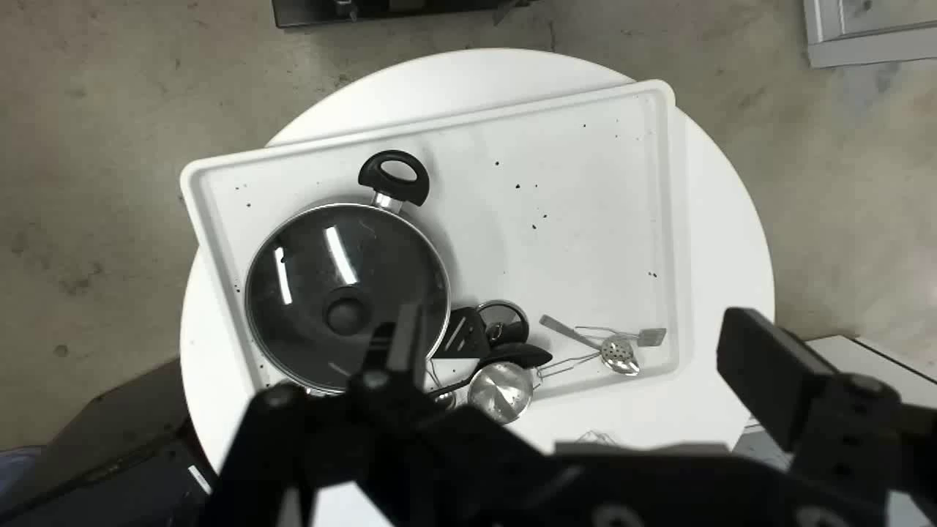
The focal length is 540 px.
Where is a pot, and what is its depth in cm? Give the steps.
Location: (346, 264)
Endpoints: (247, 318), (430, 243)
Span in pixels = √((430 - 247)² + (318 - 243)²) = 198 px
True span ≈ 25.1 cm
Distance = focal length × true span / span in pixels = 540 × 25.1 / 198 = 68.5 cm
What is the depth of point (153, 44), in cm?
135.0
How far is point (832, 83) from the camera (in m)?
1.502
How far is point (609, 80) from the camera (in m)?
0.704
